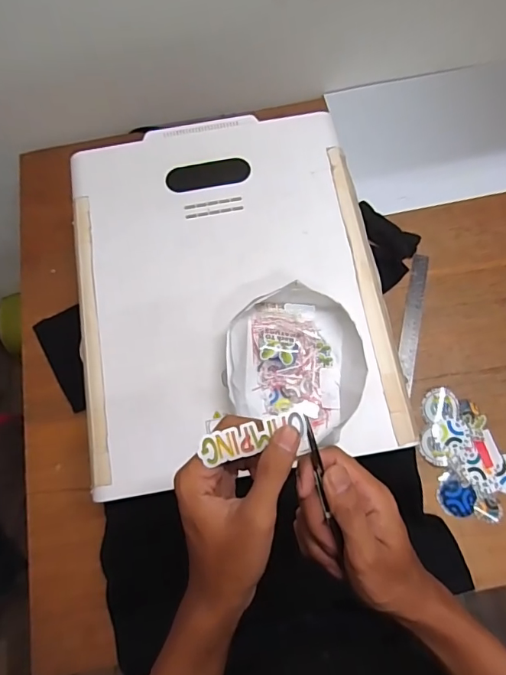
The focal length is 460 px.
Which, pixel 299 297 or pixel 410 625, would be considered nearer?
pixel 410 625

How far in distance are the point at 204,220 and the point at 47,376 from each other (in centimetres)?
37.2

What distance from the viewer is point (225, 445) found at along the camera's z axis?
0.322 metres

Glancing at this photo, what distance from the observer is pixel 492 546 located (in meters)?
0.667

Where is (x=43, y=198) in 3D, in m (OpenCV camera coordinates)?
(-0.392, -0.260, 0.861)

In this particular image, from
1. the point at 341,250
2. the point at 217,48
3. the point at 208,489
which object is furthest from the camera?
the point at 217,48

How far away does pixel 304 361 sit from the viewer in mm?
576

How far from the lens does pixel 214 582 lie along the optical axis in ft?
0.983

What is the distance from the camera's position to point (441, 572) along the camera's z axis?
64.1 cm

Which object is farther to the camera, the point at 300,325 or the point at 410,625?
the point at 300,325

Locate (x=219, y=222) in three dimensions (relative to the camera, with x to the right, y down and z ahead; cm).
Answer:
(-4.7, -16.3, 65.2)

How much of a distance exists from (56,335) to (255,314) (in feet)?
1.296

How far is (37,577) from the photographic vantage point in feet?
2.175

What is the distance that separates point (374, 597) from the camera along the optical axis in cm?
31.5

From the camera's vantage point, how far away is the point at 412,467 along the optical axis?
0.643 m

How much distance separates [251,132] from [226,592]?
0.612 meters

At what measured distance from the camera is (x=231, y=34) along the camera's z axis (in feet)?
3.543

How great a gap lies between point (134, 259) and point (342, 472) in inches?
17.50

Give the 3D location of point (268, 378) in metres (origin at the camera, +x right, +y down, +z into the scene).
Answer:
(0.019, 0.051, 0.572)

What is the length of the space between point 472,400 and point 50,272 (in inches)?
29.77

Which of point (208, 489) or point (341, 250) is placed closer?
point (208, 489)

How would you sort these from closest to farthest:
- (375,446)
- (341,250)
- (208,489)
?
(208,489) → (375,446) → (341,250)

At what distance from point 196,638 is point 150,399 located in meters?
0.328
